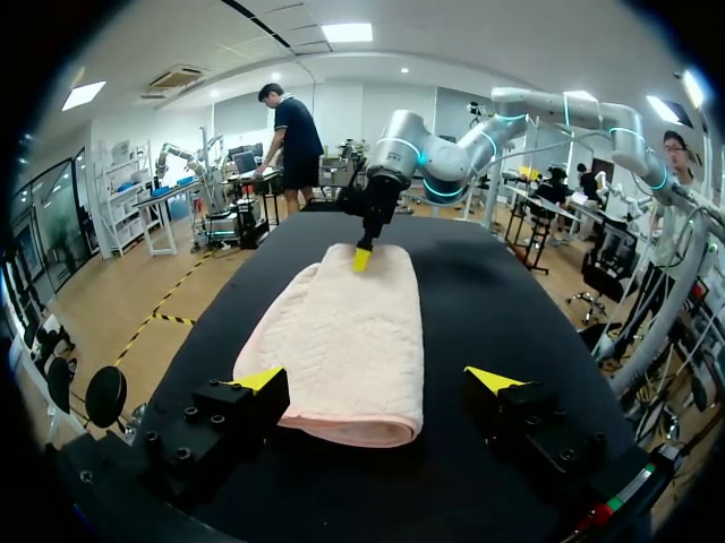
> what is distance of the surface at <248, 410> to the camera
approx. 0.07 m
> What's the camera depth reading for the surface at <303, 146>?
approx. 1.60 m
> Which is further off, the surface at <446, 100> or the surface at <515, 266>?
the surface at <446, 100>
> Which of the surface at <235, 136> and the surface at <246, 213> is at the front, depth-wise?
the surface at <246, 213>
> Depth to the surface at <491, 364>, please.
approx. 0.28 m
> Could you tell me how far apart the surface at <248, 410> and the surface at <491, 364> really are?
approx. 0.31 m
